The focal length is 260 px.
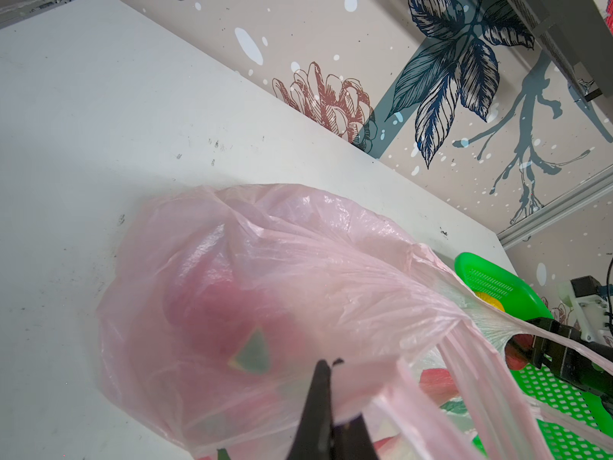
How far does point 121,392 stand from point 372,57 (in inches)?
23.24

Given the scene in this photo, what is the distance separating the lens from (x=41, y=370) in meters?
0.19

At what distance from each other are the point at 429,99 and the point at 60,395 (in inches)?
26.96

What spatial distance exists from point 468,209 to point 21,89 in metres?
0.94

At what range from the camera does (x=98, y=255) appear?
9.46 inches

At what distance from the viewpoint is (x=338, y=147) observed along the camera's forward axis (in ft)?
1.88

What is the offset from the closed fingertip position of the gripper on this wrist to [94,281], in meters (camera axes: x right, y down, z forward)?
(-0.180, -0.010, 0.134)

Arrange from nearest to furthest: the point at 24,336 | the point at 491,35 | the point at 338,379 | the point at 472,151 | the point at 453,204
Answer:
the point at 338,379 → the point at 24,336 → the point at 491,35 → the point at 472,151 → the point at 453,204

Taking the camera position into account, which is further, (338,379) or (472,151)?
(472,151)

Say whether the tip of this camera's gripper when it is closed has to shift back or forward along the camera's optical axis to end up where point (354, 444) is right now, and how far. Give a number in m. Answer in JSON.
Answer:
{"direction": "back", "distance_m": 0.034}

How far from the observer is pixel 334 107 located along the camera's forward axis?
573 millimetres

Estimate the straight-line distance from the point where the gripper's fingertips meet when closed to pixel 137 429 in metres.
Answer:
0.18

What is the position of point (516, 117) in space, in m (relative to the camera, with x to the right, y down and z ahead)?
(0.502, -0.251, 0.570)

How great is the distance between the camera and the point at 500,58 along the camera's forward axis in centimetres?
48.6

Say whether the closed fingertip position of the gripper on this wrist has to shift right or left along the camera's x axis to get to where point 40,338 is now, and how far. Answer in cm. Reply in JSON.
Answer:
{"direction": "left", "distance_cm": 19.0}

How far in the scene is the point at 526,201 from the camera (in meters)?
0.74

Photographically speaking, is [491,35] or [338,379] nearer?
[338,379]

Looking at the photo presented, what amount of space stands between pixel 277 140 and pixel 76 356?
0.37m

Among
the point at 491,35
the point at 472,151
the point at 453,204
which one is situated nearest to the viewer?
the point at 491,35

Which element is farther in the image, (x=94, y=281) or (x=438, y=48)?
(x=438, y=48)

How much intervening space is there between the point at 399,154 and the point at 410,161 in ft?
0.14

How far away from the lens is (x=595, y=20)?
30.0 cm

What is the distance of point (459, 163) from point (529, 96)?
19.2 centimetres

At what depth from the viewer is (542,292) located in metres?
0.71

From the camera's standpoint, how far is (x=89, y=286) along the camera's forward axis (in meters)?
0.23

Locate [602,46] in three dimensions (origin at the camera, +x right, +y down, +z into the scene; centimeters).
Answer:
(41.4, -24.0, 32.0)

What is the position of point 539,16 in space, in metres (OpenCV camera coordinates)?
(0.308, -0.264, 0.310)
